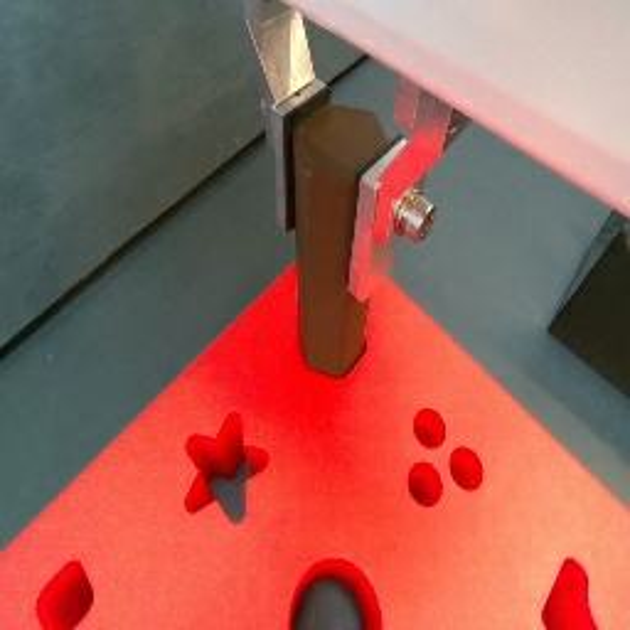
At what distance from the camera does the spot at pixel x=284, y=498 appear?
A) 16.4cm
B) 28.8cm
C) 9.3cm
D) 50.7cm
A) 16.4cm
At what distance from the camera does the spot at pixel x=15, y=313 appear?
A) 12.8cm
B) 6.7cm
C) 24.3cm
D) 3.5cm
C) 24.3cm
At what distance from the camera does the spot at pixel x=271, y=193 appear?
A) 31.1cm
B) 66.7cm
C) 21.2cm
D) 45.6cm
A) 31.1cm
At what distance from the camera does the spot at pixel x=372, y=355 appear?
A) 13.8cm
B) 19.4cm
B) 19.4cm
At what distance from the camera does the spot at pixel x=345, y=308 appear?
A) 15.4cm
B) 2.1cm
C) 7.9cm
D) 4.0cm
A) 15.4cm
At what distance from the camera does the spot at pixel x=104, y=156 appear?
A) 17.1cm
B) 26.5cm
B) 26.5cm
